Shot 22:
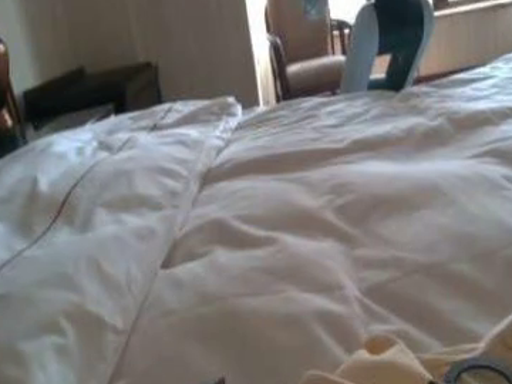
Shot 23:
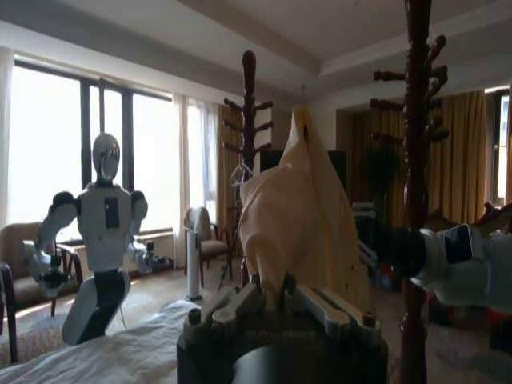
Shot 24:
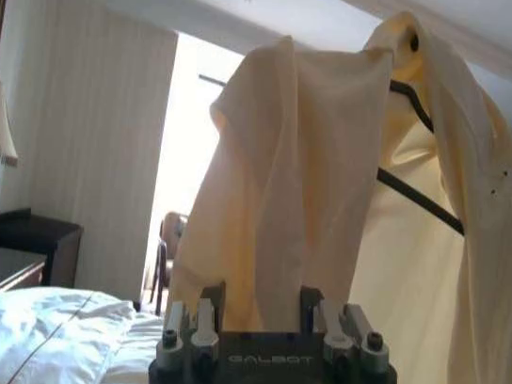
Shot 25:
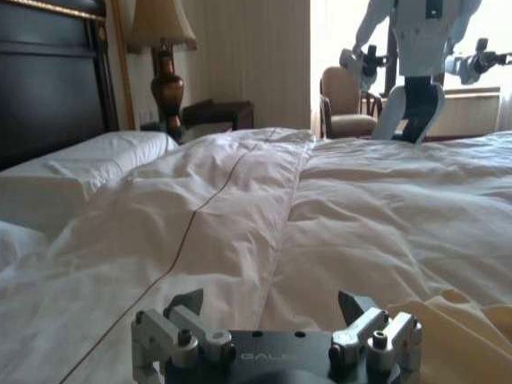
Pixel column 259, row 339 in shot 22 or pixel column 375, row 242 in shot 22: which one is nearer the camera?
Pixel column 259, row 339 in shot 22

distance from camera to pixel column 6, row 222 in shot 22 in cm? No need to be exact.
72 cm

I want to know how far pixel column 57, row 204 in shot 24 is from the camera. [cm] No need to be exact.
291 cm

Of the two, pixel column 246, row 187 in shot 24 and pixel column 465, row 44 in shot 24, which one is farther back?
Pixel column 465, row 44 in shot 24

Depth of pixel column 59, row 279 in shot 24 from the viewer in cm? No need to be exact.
239 cm

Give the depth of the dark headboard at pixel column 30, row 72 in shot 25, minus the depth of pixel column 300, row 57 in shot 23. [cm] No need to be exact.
-266 cm

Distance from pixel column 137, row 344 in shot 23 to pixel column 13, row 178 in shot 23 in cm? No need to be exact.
322 cm

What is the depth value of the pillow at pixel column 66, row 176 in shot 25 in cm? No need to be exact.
88 cm

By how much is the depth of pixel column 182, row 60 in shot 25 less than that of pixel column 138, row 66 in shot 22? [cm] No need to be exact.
46 cm

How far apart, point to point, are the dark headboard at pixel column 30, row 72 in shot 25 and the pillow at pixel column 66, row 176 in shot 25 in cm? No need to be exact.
57 cm

